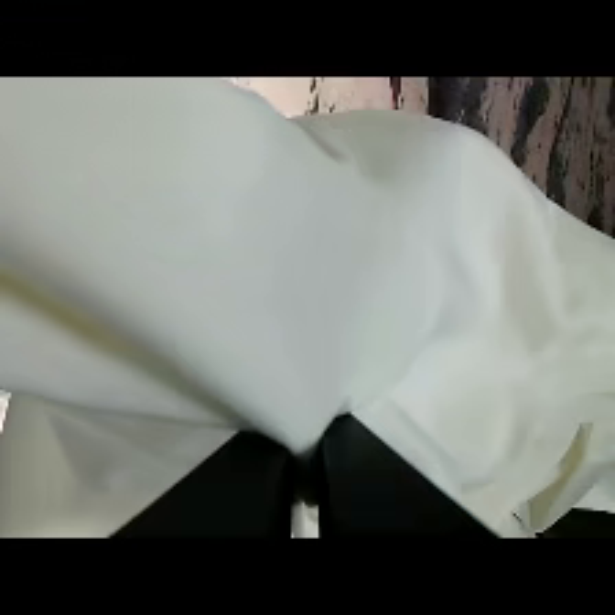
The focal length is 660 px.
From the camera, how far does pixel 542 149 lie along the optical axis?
0.431 metres

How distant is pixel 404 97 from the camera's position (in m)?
0.361

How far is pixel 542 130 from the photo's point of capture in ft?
1.400

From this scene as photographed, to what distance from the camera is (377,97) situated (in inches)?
13.81

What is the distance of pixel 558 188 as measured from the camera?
0.449 meters

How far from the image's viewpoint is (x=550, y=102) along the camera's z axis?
0.425 m

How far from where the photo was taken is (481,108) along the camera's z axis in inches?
15.51
